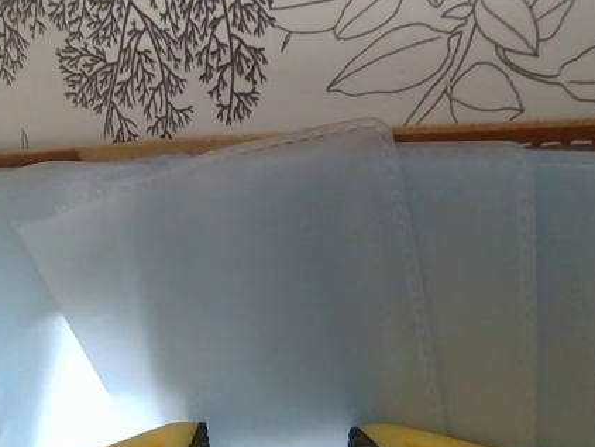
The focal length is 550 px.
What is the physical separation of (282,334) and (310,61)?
42 mm

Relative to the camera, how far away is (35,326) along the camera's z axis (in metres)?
0.11

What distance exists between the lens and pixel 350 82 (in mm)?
78

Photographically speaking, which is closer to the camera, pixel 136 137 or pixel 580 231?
pixel 580 231

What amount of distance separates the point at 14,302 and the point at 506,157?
0.323 ft

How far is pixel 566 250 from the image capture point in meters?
0.07

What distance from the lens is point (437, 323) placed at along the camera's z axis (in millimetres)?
79

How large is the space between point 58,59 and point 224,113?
39 mm

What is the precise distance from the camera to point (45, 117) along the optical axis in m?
0.11

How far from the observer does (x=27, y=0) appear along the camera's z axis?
10.4 cm

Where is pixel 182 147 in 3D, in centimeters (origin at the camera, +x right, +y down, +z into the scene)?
(-2.0, -1.3, 9.6)

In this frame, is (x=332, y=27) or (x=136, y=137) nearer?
(x=332, y=27)

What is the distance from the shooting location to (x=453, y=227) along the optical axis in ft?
0.24

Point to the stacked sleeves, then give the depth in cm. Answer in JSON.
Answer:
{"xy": [250, 278], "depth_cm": 8.7}

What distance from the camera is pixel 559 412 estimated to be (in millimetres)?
75

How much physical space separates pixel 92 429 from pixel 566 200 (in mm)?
106

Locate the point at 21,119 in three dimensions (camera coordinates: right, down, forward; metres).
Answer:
(-0.059, -0.022, 0.115)
